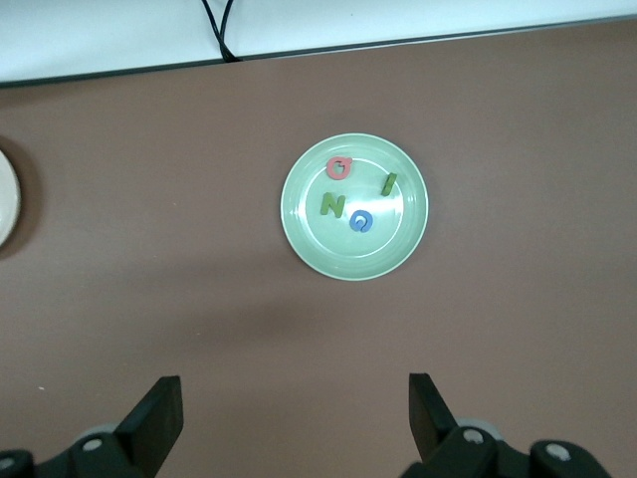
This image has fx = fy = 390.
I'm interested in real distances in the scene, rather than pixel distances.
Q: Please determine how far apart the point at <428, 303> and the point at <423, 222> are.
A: Close to 11.5 cm.
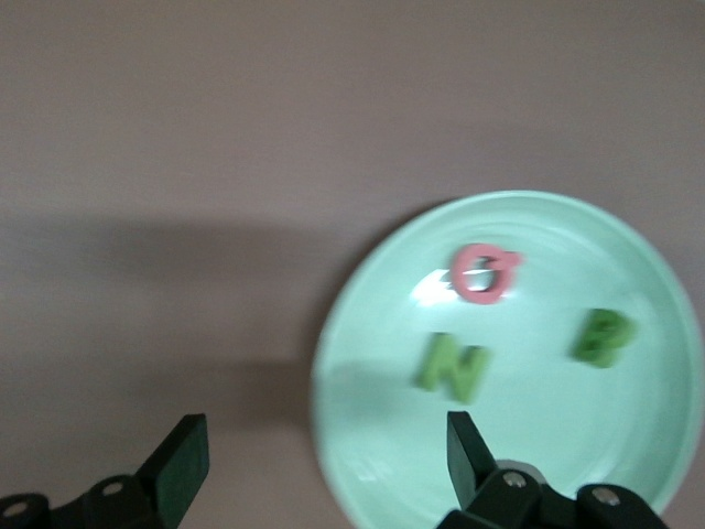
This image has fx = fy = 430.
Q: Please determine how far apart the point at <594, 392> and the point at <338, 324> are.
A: Close to 14.5 cm.
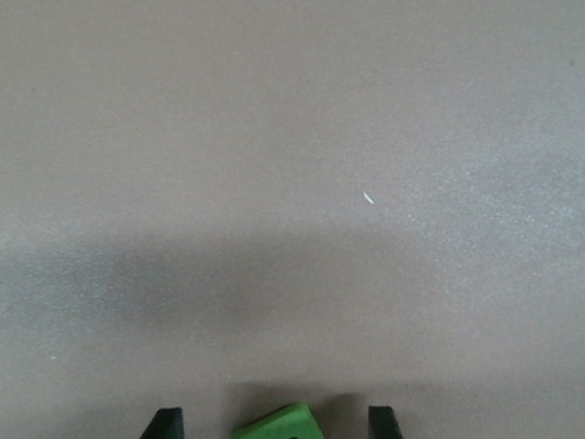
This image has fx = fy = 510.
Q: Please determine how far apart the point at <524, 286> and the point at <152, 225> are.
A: Close to 12.7 cm.
